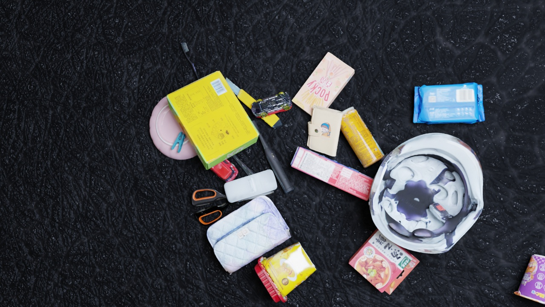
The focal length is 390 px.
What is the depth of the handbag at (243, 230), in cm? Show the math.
Opposite edges: (214, 253), (279, 212)
Real size ≈ 19.8 cm
Size in pixels = √((279 - 214)² + (253 - 212)²) = 77 px
Depth = focal length · real size / size in pixels = 390 · 19.8 / 77 = 100.3 cm
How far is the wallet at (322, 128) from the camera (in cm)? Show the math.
Opposite edges: (327, 108), (320, 152)
Real size ≈ 11.3 cm
Size in pixels = √((327 - 320)² + (152 - 108)²) = 45 px
Depth = focal length · real size / size in pixels = 390 · 11.3 / 45 = 97.9 cm
